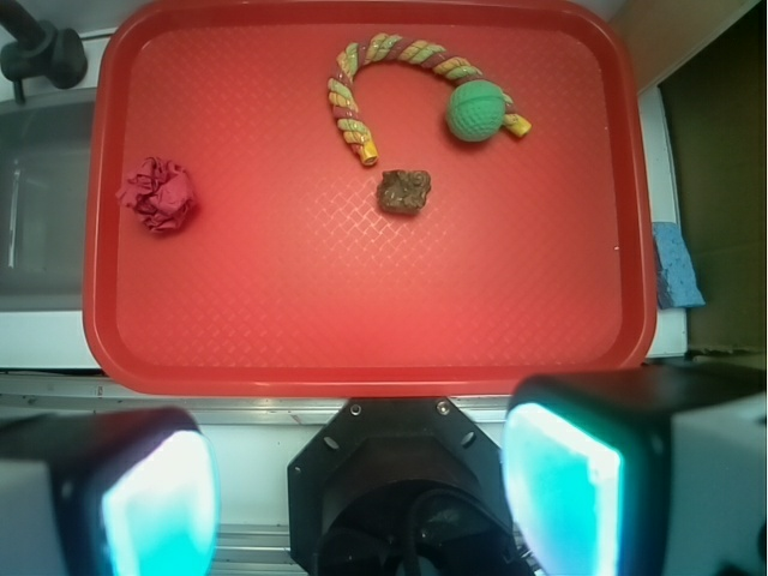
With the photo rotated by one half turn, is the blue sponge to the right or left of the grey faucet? Left.
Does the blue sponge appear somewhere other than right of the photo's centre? No.
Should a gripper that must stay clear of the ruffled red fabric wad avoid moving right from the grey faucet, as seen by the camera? Yes.
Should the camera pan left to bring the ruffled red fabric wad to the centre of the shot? Yes.
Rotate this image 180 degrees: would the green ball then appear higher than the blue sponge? No.
